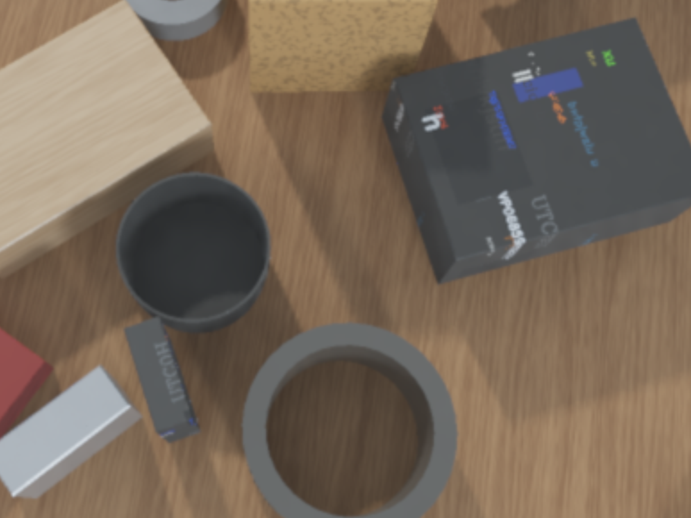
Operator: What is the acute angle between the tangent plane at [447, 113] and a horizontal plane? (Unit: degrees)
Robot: 0
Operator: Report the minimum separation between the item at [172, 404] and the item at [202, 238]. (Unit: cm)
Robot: 0.4
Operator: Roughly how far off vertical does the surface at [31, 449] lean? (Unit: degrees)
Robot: 90
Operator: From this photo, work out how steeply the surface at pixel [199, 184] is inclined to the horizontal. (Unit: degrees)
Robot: 88
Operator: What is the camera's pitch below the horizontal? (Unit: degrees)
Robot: 74
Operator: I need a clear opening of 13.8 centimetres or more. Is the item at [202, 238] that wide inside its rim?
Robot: no
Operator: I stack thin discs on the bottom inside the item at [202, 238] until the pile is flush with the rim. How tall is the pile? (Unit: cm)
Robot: 3.8
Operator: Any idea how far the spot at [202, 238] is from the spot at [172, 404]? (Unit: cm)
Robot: 11.3
